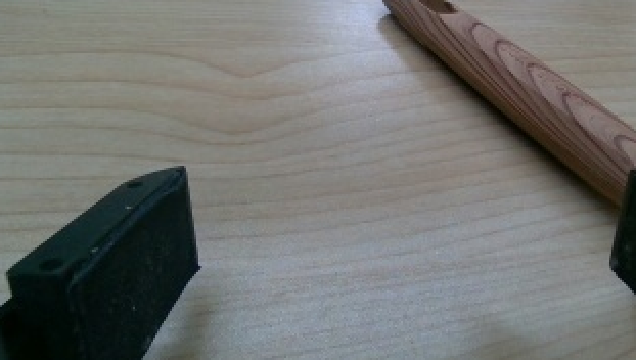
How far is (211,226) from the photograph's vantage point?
0.120 m

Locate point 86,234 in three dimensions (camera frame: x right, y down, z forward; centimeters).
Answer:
(-3.3, 0.8, 6.7)

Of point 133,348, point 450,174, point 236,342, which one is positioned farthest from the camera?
point 450,174

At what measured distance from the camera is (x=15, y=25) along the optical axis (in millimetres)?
158

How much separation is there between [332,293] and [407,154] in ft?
0.167

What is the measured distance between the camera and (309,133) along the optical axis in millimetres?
139

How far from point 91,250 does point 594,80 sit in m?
0.177

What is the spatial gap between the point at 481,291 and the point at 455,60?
81mm

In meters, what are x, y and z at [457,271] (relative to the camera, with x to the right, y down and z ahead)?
(0.037, 0.024, 0.115)

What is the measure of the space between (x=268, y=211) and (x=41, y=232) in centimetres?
5.6

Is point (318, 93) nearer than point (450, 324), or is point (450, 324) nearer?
point (450, 324)

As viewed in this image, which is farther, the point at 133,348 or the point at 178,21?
the point at 178,21

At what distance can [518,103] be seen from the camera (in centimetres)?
13.7

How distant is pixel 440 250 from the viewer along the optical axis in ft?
0.389

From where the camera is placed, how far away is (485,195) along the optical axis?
0.130 meters

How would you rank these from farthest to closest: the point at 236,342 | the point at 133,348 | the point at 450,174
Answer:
the point at 450,174 → the point at 236,342 → the point at 133,348

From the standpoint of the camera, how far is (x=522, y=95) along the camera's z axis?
13.6 centimetres

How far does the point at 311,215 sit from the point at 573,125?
0.082 meters

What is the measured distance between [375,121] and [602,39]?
0.116m

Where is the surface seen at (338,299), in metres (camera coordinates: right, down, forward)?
(0.005, 0.030, 0.110)

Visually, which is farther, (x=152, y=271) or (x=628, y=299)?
(x=628, y=299)

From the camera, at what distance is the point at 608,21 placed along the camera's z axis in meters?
0.186

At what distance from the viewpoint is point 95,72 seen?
14.8cm
